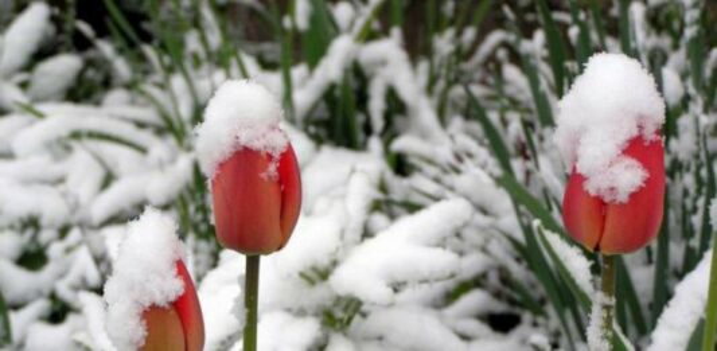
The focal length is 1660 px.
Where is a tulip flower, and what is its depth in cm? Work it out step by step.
Pixel: (612, 168)
Opposite edges: (607, 346), (615, 55)
Span in the image = √((615 − 607)² + (346 − 55)²) = 291 px
True span ≈ 10.2 cm
Distance = focal length × true span / span in the image = 1660 × 10.2 / 291 = 58.2 cm
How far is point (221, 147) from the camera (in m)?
0.593
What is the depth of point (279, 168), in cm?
59.9
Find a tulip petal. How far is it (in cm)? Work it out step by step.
Pixel: (639, 203)
Opposite edges: (622, 252), (659, 137)
Span in the image = √((659 − 622)² + (252 − 137)²) = 121 px
True span ≈ 4.3 cm
Distance = focal length × true span / span in the image = 1660 × 4.3 / 121 = 59.0 cm
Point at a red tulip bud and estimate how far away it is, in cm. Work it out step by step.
Pixel: (249, 168)
Opposite edges: (234, 81), (262, 253)
Span in the image = √((262 − 234)² + (253 − 81)²) = 174 px
True span ≈ 6.3 cm
Distance = focal length × true span / span in the image = 1660 × 6.3 / 174 = 60.1 cm
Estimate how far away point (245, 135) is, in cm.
59.0
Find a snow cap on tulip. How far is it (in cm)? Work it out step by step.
Pixel: (608, 124)
Opposite edges: (600, 198), (618, 54)
Span in the image = √((618 − 600)² + (198 − 54)²) = 145 px
True span ≈ 5.0 cm
Distance = focal length × true span / span in the image = 1660 × 5.0 / 145 = 57.2 cm
